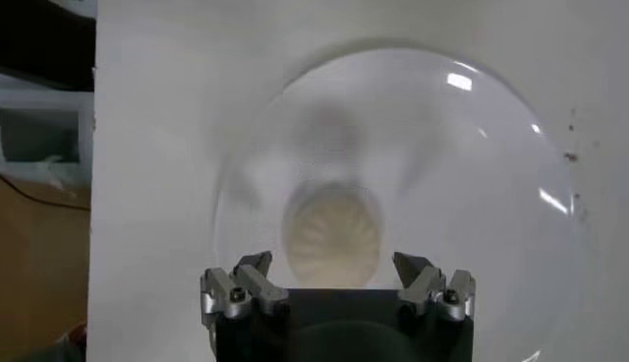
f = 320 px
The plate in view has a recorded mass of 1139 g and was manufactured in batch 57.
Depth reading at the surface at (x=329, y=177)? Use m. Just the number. 0.279
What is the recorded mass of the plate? The recorded mass of the plate is 1139 g.
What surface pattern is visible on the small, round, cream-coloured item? It has pleat-like ridges radiating outward from its centre.
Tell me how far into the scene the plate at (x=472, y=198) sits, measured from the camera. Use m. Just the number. 0.289
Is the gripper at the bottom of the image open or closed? The gripper is open, with its two fingers held apart.
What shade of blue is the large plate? It is white, not blue.
